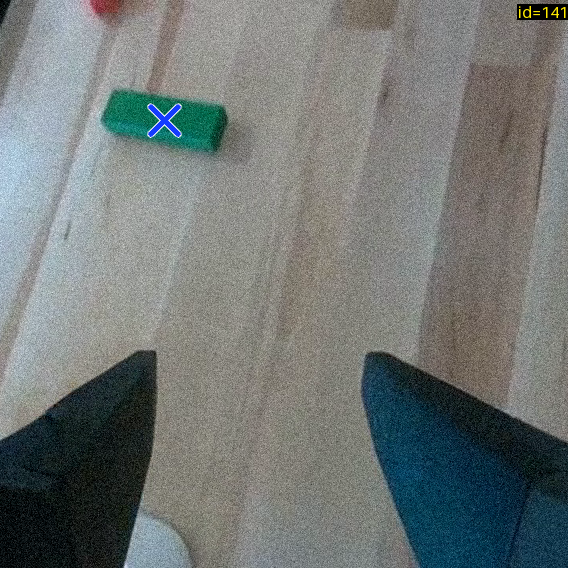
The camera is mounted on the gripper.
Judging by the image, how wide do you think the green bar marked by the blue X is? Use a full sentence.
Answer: Edge to edge, the green bar marked by the blue X spans 28 mm.
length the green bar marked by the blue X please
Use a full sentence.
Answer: Judging from the image, the green bar marked by the blue X is about 77 mm long.
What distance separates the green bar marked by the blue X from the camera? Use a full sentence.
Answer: The distance between the lens and the green bar marked by the blue X is 304 mm.
